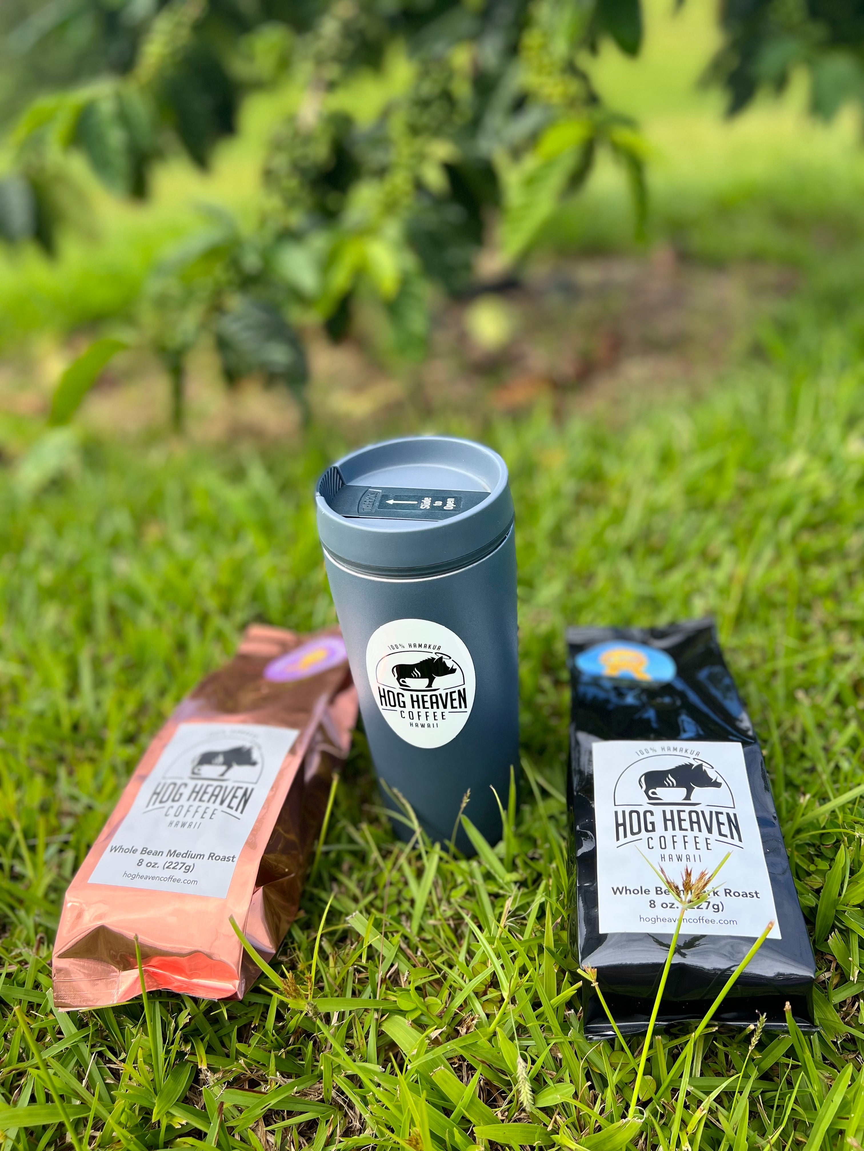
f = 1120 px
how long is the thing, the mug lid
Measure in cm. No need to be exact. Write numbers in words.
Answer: Eight centimetres.
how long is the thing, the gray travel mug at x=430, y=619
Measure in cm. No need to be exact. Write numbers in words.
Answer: Eighteen centimetres.
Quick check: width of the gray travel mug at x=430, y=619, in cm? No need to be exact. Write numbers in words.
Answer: Seven centimetres.
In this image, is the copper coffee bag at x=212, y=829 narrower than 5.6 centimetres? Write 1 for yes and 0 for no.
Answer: 0
